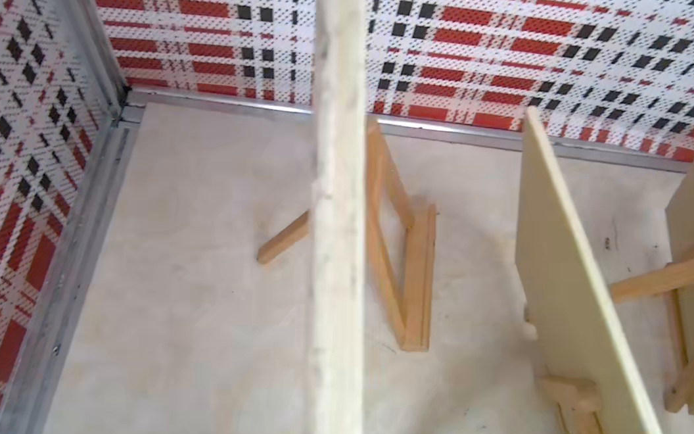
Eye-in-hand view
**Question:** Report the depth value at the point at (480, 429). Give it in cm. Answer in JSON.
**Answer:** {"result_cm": 53.6}

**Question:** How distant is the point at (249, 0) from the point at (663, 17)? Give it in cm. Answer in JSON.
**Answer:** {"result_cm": 55.4}

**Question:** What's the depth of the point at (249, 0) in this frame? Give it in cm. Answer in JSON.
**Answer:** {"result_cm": 62.0}

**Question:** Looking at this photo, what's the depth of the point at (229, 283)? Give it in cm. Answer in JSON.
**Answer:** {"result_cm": 57.5}

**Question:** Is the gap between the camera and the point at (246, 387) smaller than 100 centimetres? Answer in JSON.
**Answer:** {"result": true}

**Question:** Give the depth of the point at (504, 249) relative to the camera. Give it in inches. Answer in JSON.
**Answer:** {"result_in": 26.2}

